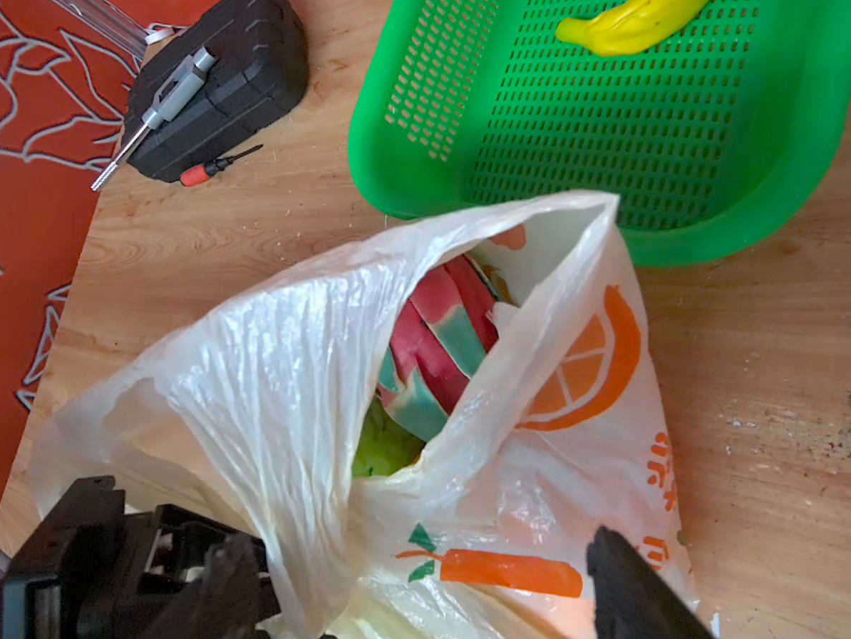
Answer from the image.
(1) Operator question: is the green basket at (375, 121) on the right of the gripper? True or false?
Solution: false
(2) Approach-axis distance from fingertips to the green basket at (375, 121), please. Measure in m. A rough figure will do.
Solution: 0.28
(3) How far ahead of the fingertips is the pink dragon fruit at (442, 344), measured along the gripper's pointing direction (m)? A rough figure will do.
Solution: 0.13
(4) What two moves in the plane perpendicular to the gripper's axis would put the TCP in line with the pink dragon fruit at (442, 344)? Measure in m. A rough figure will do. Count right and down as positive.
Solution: [0.01, 0.04]
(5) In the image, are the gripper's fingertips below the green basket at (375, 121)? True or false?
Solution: true
